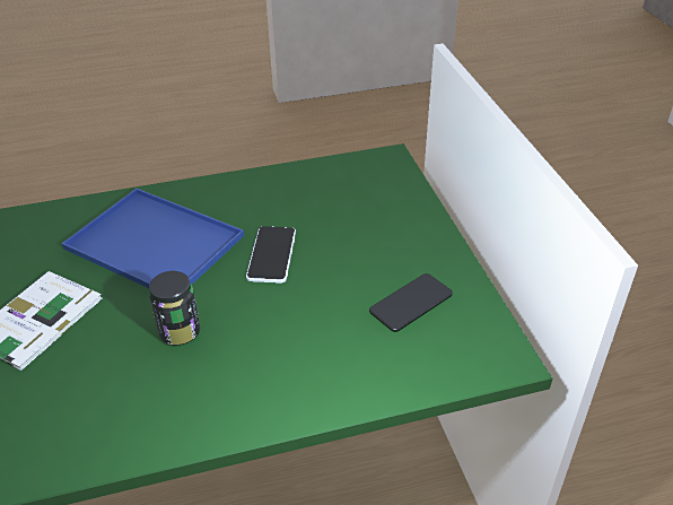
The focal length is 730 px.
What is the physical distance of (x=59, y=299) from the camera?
4.153 feet

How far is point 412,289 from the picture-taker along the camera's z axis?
1277mm

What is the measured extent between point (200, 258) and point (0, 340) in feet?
1.190

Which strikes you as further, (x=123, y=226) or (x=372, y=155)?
(x=372, y=155)

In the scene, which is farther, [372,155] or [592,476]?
[592,476]

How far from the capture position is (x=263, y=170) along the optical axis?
1.575 m

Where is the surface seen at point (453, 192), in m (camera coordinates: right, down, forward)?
(0.252, -0.129, 1.569)

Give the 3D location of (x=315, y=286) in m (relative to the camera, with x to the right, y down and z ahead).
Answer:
(-0.037, 0.060, 1.299)

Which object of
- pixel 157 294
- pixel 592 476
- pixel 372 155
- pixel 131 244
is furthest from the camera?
pixel 592 476

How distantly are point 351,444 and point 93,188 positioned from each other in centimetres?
152.3

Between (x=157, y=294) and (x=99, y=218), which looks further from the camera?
(x=99, y=218)

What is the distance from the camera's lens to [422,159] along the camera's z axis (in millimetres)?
2937

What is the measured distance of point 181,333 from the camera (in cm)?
117.4

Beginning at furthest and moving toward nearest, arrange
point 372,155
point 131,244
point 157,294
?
point 372,155
point 131,244
point 157,294

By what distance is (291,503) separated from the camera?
5.926ft

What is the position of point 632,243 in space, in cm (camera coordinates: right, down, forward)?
(102.9, -3.1, 253.1)

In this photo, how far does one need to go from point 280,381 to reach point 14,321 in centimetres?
47.1

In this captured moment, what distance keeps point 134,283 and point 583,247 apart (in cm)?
76.6

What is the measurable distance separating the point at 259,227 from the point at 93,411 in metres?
0.485

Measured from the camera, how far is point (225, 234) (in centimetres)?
140.7

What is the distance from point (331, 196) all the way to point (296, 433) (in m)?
0.579

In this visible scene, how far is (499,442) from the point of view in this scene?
1575 mm

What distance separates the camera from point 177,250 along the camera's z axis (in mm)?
1373
